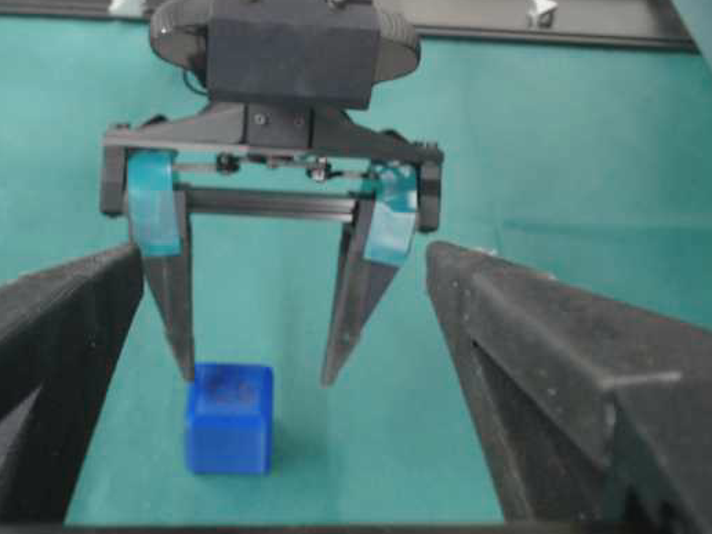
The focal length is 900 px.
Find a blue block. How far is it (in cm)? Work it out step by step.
Location: (229, 409)
Edges: (229, 364), (229, 473)
Size in pixels = 473 - 364 = 109 px
Real size: about 5.2 cm
Depth = focal length * real size / size in pixels = 900 * 5.2 / 109 = 42.9 cm
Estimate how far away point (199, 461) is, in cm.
41.9
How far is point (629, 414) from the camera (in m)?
0.082
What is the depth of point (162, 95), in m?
0.667
